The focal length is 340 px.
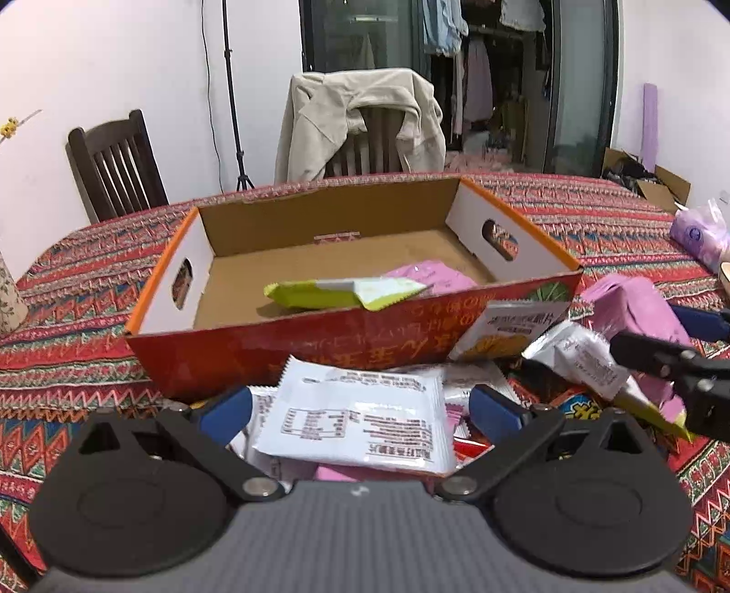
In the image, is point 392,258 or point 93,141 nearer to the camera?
point 392,258

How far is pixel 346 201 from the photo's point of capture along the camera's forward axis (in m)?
0.387

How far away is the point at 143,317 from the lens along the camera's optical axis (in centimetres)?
20.0

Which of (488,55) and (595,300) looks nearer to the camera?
(595,300)

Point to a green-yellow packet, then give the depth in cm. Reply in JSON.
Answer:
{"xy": [319, 292], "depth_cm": 25.2}

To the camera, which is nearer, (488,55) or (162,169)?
(162,169)

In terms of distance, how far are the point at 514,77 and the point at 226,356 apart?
165.18 inches

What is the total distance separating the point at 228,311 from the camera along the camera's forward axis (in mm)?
311

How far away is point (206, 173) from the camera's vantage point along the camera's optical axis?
1459 mm

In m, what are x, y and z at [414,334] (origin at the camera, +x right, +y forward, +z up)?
(0.034, 0.217, -0.019)

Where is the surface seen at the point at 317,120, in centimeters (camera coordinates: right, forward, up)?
(-14.3, 100.5, 60.5)

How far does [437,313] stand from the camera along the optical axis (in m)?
0.209

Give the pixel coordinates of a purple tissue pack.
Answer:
(698, 233)

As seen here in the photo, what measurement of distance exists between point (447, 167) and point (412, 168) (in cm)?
222.5

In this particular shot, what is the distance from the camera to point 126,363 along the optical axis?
254mm

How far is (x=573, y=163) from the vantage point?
2147 mm

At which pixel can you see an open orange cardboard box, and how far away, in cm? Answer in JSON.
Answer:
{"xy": [519, 227], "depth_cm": 29.6}

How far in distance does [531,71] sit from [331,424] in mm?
4208

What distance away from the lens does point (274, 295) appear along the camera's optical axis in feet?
0.952

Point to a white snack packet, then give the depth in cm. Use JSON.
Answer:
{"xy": [360, 420], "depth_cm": 14.6}

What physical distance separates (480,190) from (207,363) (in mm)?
329

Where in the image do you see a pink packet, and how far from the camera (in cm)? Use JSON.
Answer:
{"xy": [433, 276], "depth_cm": 30.2}
